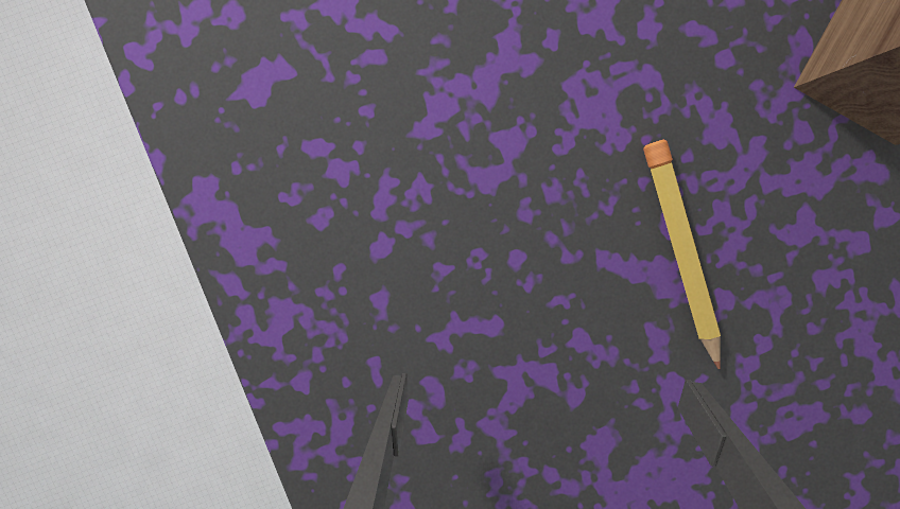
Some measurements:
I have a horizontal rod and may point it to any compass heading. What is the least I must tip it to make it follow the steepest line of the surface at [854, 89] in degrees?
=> 90
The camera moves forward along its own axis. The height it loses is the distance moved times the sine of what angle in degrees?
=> 86
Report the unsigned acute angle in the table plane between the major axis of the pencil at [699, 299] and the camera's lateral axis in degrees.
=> 72
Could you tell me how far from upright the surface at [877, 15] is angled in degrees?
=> 0
